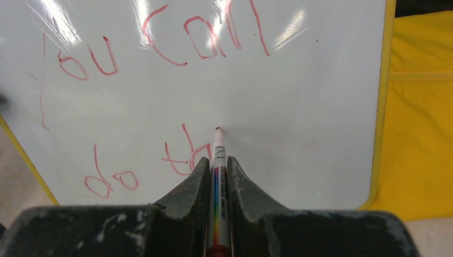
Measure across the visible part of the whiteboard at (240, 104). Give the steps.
Physical size ~ 32.5 cm
Endpoints: (9, 104), (376, 104)
Apparent size = 376 - 9 = 367 px
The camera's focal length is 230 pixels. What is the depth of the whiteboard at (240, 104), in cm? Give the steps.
Distance = focal length * physical size / apparent size = 230 * 32.5 / 367 = 20.4 cm
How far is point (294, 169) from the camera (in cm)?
21.4
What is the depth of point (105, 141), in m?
0.22
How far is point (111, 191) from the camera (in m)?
0.25
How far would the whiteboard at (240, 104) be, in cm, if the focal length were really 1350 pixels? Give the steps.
Distance = focal length * physical size / apparent size = 1350 * 32.5 / 367 = 119.6 cm
